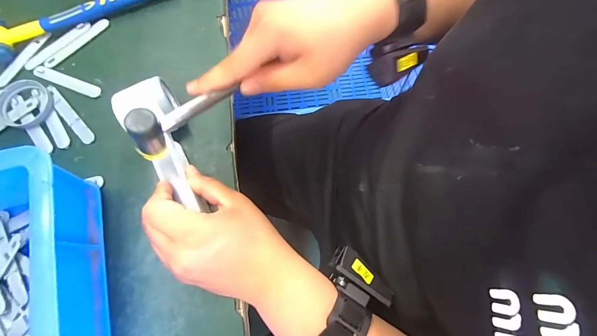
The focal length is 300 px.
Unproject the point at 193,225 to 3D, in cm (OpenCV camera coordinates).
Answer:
(-8.4, 4.6, 24.0)

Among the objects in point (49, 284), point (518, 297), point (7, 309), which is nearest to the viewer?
point (518, 297)

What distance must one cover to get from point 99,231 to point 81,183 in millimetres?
53

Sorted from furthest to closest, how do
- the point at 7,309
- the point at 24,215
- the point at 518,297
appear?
1. the point at 24,215
2. the point at 7,309
3. the point at 518,297

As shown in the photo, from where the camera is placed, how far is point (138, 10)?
1.318 ft

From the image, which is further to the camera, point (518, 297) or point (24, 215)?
point (24, 215)

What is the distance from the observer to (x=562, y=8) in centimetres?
18.5

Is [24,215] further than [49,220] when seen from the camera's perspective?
Yes

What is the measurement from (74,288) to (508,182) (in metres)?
0.362

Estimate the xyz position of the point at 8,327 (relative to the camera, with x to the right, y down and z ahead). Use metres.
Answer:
(-0.268, 0.147, 0.277)

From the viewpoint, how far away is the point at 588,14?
0.573 ft

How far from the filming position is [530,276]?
175 millimetres

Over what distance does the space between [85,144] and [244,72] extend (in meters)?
0.227

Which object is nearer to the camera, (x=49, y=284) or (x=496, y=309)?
(x=496, y=309)

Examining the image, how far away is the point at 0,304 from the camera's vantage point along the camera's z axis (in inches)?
11.06

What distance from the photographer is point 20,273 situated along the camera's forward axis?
292mm

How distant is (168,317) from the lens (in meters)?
0.297

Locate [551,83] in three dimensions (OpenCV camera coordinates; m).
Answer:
(0.159, -0.053, 0.189)

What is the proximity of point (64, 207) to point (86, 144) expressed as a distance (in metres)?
0.099

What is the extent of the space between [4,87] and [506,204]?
0.539 meters

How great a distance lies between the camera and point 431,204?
266 mm

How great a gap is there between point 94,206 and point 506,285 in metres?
0.362

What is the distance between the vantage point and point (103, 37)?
0.391 meters
